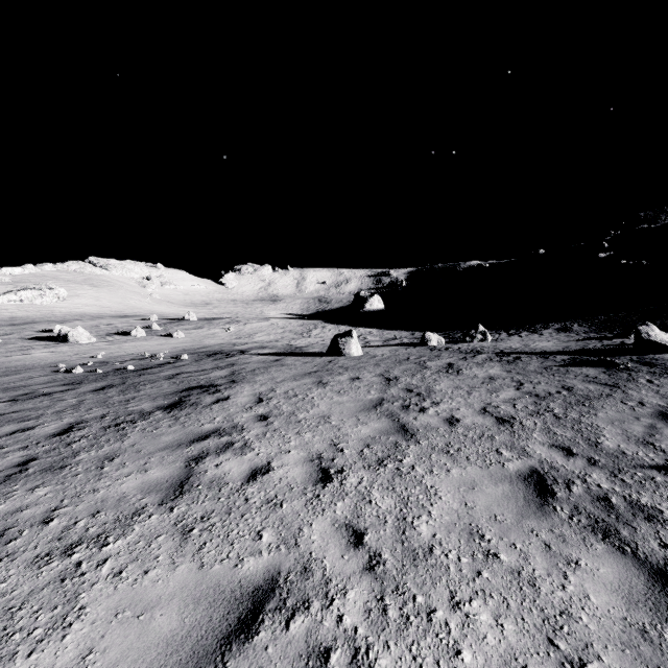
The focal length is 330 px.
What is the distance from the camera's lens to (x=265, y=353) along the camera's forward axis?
1842 cm

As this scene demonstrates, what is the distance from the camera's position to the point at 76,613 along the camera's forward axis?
2969 mm

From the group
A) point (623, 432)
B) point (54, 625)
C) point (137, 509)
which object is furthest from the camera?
point (623, 432)

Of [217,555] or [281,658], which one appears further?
[217,555]

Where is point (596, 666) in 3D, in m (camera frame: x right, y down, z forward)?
(2.02, 2.56, 2.57)

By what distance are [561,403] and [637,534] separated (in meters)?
4.41

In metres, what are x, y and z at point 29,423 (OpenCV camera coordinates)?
(-6.92, 2.03, 7.60)

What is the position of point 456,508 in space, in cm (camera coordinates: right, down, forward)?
(160, 228, 435)

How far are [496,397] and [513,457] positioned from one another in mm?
3224

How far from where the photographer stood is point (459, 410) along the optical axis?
7656 millimetres

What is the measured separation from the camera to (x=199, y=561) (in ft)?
11.6

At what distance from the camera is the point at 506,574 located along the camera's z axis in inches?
133

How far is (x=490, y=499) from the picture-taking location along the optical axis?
4.51 m

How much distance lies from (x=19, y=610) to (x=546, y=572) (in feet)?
16.4

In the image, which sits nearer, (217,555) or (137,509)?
(217,555)

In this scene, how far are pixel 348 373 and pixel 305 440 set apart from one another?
5.38m

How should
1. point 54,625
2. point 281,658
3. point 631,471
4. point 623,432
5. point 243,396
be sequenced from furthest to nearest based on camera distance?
point 243,396 > point 623,432 > point 631,471 > point 54,625 > point 281,658

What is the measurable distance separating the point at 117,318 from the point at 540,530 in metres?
51.9

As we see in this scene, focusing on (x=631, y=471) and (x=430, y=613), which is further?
(x=631, y=471)

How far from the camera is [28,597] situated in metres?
3.12

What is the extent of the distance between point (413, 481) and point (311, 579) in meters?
2.18

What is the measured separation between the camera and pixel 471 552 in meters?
3.66

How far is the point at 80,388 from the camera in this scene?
1090 centimetres
